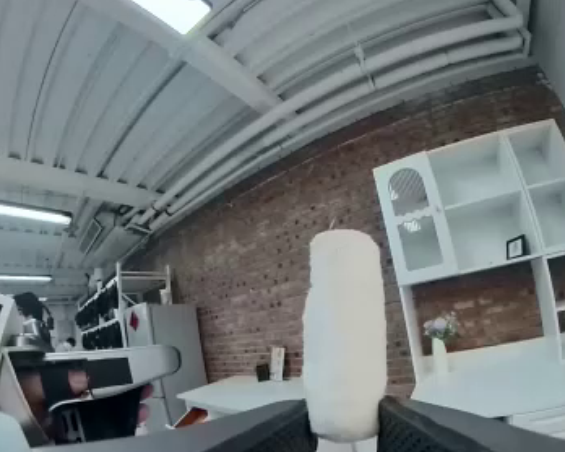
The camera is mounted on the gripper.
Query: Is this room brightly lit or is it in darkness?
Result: Brightly lit
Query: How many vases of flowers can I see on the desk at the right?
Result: Just one
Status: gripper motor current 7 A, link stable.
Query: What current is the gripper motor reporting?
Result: 7 A
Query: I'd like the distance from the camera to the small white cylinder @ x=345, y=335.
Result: 9.0 centimetres
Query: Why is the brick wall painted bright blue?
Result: The brick wall isn't blue; it's reddish brown.
